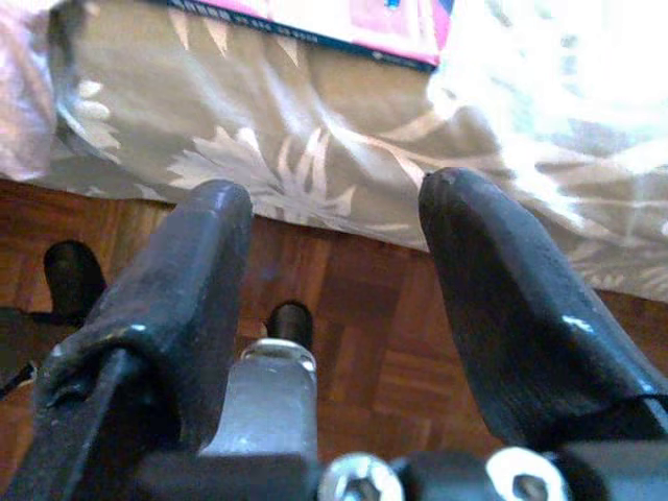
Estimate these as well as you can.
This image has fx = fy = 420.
How much more remote from the camera is point [69, 81] than point [528, 225]?
Answer:
18.9 cm
Less than 50 cm from the camera: is that where the magazine located at [344, 16] is? Yes or no?
Answer:
yes
Between point [303, 189] and point [314, 121], what's closest to the camera?
Answer:
point [314, 121]
From where this photo was taken, how far away is point [303, 238]?
Answer:
67.3 cm
What's the distance from my viewpoint to point [224, 160]?
Answer:
30.2 cm
